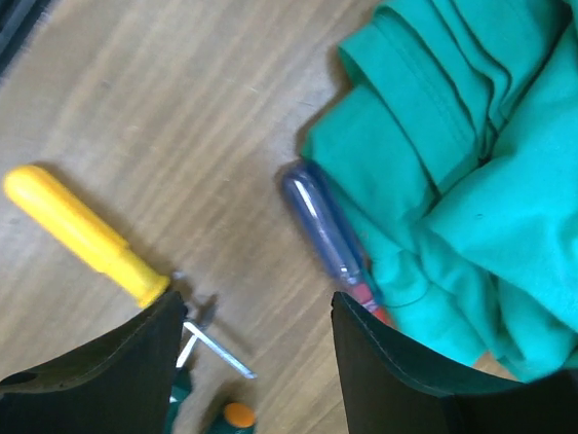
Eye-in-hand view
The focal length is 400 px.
[request] Which half of the photo, right or left, would you crop off to get rid of the part of the green cloth at (456,153)?
[reply] right
[request] After exchanging the two side halves of this picture, would the left half contain the part of the green cloth at (456,153)?
[reply] yes
